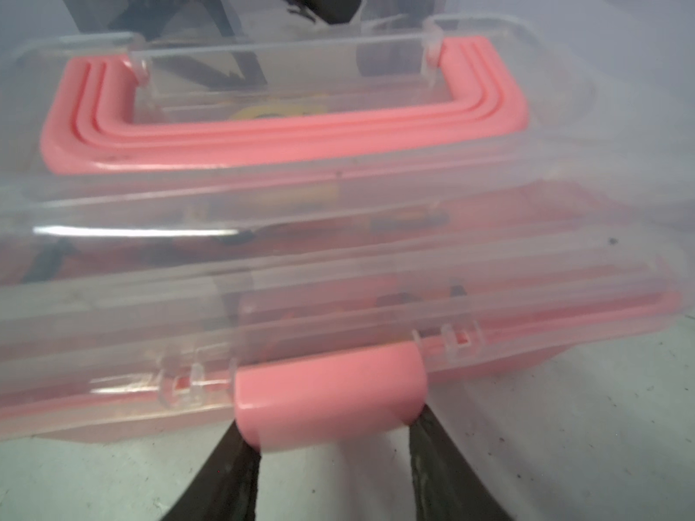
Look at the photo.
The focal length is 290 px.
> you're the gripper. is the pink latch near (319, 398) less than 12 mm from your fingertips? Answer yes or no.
No.
